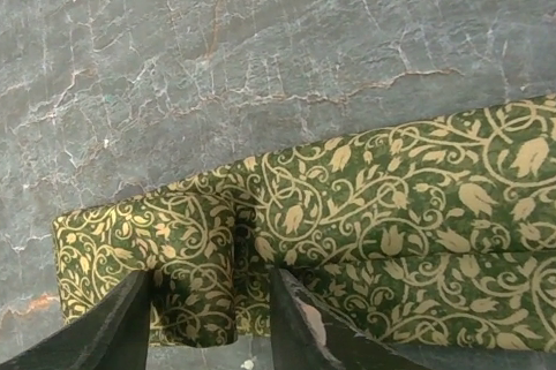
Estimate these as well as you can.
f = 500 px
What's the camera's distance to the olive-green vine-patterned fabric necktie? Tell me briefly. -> Roughly 111 millimetres.
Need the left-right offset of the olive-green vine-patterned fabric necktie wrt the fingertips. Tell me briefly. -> It comes to 61 millimetres right.
